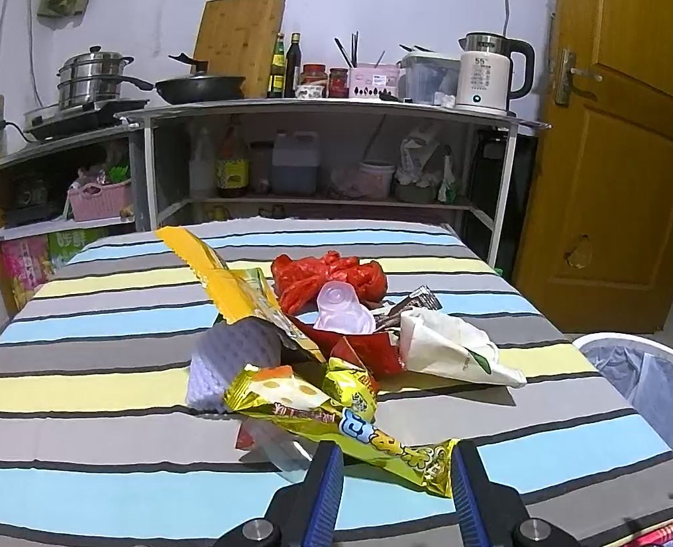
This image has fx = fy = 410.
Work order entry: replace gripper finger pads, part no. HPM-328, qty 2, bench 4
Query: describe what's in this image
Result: A gripper faces a pile of wrappers, bags and other rubbish on a striped cloth, with a kitchen shelf and a wooden door behind.
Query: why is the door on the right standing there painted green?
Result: It's not green, it's orange-brown.
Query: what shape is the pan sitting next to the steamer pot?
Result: It's round and shallow with sloping sides.
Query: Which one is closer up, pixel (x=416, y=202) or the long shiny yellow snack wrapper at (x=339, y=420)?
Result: the long shiny yellow snack wrapper at (x=339, y=420)
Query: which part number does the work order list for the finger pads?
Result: The part number listed is HPM-328.
